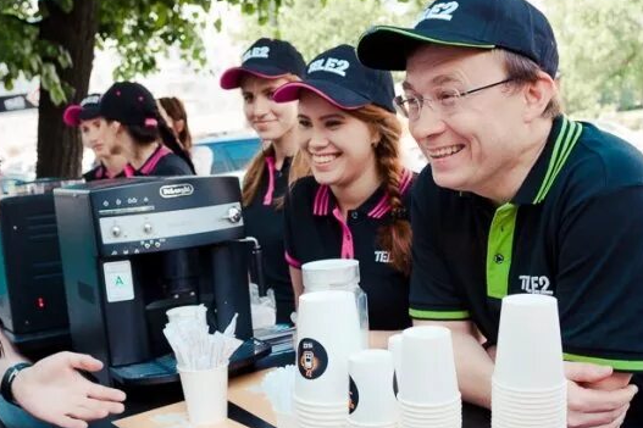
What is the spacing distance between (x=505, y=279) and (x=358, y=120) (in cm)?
91

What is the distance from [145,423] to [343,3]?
91.1ft

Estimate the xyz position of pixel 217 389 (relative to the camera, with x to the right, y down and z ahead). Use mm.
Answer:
(-249, 421, 1796)

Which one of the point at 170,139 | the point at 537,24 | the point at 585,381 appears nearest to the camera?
the point at 585,381

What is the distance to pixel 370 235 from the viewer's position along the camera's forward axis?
2.65m

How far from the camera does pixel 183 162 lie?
4928 mm

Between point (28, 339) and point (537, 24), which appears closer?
point (537, 24)

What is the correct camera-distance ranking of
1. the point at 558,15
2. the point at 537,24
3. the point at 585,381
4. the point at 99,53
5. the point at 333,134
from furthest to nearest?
the point at 558,15, the point at 99,53, the point at 333,134, the point at 537,24, the point at 585,381

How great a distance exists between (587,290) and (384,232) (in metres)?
0.99

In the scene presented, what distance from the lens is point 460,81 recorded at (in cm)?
190

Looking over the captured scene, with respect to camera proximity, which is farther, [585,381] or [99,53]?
[99,53]

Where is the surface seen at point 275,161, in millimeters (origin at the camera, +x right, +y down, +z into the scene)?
(-237, -259, 3911)

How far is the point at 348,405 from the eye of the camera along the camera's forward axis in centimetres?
122

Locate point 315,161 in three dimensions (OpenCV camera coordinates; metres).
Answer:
(-0.02, -0.18, 2.67)

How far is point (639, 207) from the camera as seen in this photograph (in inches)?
67.0

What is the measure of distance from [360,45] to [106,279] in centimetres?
93

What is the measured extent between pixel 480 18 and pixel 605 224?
56 centimetres

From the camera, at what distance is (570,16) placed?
24.6 meters

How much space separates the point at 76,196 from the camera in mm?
2166

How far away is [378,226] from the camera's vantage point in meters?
2.64

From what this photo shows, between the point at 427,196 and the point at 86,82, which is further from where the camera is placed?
the point at 86,82

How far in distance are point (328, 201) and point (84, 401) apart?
1.27 meters

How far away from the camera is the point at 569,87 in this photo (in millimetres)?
27131
